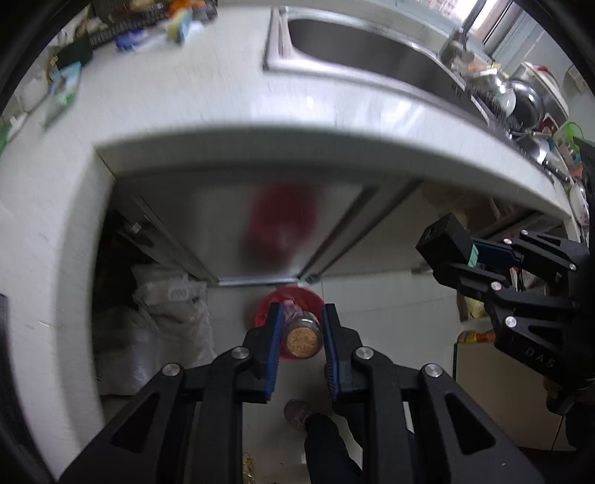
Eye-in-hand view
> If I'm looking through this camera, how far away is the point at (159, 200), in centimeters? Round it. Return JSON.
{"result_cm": 23}
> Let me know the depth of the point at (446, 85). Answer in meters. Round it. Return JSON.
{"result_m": 0.35}
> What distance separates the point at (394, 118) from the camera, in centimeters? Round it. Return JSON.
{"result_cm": 17}
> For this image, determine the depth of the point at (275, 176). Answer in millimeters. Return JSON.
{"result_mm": 222}
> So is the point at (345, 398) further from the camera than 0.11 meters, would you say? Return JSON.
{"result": false}
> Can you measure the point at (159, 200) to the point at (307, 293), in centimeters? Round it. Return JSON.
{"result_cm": 53}
